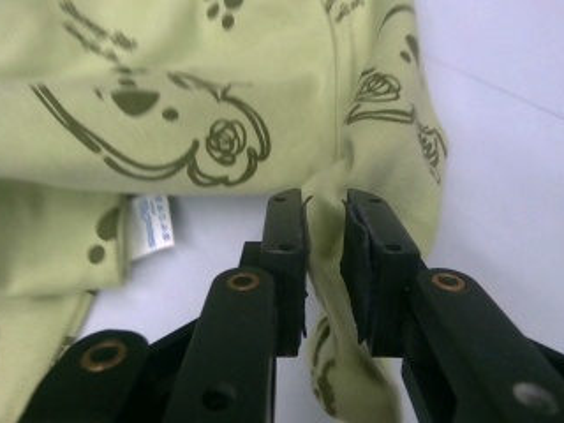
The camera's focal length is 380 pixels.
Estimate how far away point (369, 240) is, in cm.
8.4
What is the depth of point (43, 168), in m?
0.12
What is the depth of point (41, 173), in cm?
12.5
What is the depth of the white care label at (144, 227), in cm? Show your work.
True size ≈ 1.8 cm
Edge pixels: (129, 227), (171, 227)
Size in pixels = 171 − 129 = 42 px
Depth = focal length × true size / size in pixels = 380 × 1.8 / 42 = 16.3 cm
